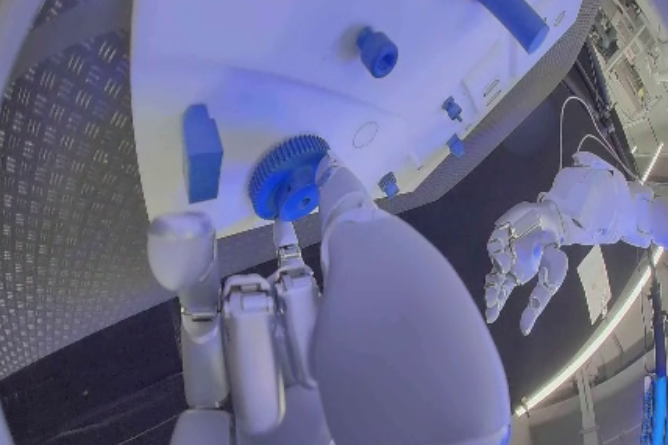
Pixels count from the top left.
Input: What is the true length of the blue block, not its size in pixels?
Options: 11 mm | 6 mm | 18 mm | 32 mm
Output: 32 mm
Input: Which one's further back, the gear or the peg?
Options: the gear | the peg
Output: the gear
Input: What distance is there between the blue block and the gear?
Options: 45 mm | 63 mm
Output: 63 mm
